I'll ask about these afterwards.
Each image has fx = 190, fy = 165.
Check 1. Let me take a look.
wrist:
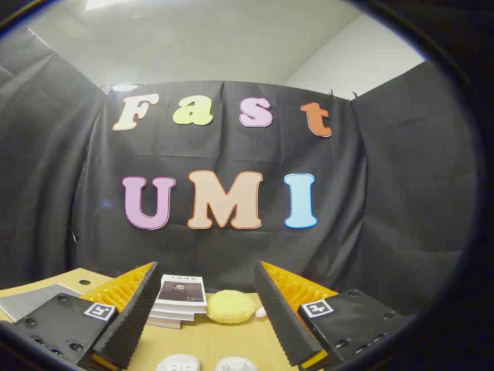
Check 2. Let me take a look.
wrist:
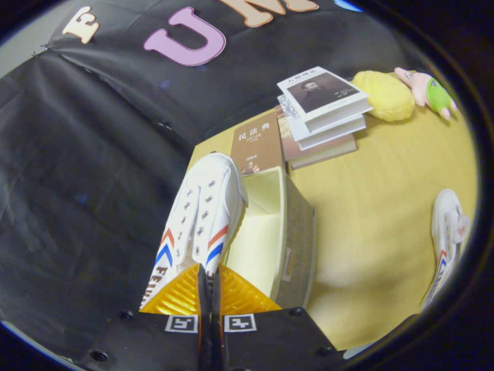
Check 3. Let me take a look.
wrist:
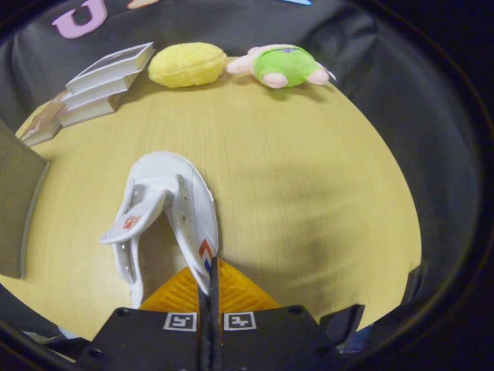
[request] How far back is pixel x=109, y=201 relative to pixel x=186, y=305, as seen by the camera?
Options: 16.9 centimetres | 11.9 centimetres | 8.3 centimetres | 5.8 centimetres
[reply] 11.9 centimetres
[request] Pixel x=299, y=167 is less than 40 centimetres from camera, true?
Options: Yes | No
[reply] Yes
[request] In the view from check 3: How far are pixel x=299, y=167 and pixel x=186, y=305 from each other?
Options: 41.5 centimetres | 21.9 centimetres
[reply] 21.9 centimetres
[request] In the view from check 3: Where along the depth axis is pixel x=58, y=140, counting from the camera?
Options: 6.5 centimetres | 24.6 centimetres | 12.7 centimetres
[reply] 24.6 centimetres
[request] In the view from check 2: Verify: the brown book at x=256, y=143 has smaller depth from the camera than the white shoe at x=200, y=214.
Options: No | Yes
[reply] No
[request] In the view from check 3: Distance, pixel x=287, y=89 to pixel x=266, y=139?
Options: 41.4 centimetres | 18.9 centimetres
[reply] 18.9 centimetres
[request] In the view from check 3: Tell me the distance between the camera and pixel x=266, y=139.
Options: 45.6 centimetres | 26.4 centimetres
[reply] 26.4 centimetres
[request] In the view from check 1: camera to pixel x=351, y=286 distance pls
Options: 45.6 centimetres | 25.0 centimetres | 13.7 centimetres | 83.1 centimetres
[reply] 83.1 centimetres
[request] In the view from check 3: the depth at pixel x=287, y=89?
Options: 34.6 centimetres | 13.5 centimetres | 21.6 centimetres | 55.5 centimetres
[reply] 34.6 centimetres
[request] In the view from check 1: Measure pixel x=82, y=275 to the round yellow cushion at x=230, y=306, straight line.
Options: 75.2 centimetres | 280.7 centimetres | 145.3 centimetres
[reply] 75.2 centimetres
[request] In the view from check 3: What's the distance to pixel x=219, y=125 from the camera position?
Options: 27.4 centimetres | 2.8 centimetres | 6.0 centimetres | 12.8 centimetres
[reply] 27.4 centimetres
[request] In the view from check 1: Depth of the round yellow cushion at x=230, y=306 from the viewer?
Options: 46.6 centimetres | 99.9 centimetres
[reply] 46.6 centimetres
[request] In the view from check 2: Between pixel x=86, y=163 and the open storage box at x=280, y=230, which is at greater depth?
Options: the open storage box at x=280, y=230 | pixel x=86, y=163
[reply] pixel x=86, y=163
